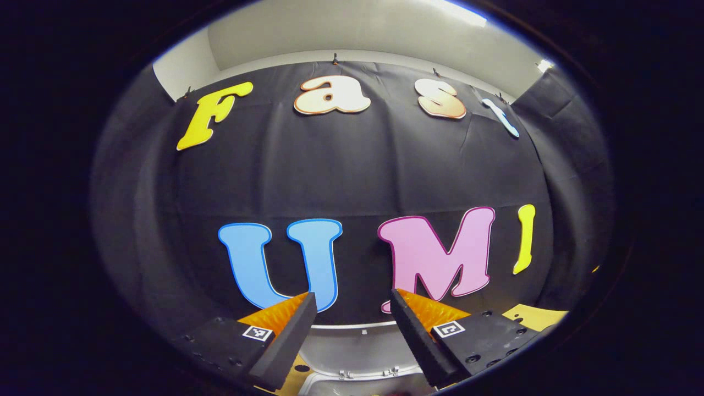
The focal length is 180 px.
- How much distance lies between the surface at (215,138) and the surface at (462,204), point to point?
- 79.7 cm
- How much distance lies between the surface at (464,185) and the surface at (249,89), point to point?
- 84.4 cm
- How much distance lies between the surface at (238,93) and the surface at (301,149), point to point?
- 46.4 cm
